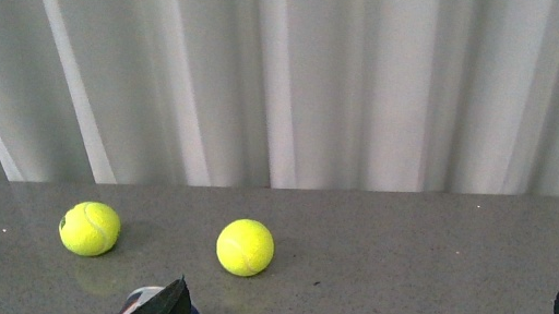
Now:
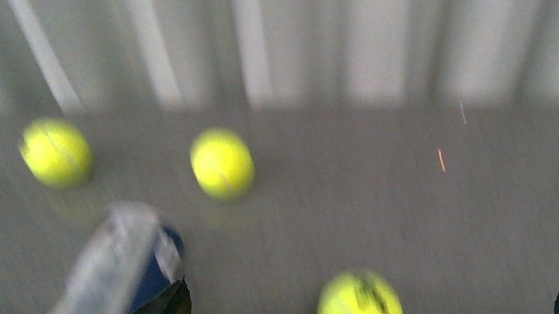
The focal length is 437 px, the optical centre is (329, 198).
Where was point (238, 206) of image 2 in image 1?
[257, 289]
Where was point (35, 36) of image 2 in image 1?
[84, 119]
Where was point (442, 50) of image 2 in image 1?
[459, 148]
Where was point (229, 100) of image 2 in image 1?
[254, 185]
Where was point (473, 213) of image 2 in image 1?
[490, 308]
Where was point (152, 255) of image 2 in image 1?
out of view
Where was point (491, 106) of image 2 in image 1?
[507, 202]
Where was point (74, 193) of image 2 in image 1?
[100, 266]
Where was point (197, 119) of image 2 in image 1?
[222, 201]
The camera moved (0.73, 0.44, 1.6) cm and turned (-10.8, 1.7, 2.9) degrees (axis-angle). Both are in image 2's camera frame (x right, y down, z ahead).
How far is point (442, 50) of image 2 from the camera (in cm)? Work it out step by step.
In image 1: (459, 148)
Lens distortion: small
Without the rotation = (459, 148) rotated by (10.8, -1.7, -2.9) degrees = (445, 56)
Disparity in y = 56 - 50 = 6 px, too small to triangulate
Estimated depth ~ 67.3 cm
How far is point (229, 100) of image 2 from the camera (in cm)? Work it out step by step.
In image 1: (254, 185)
Lens distortion: small
Without the rotation = (254, 185) rotated by (10.8, -1.7, -2.9) degrees = (236, 105)
Disparity in x = 236 - 229 = 7 px, too small to triangulate
Estimated depth ~ 66.9 cm
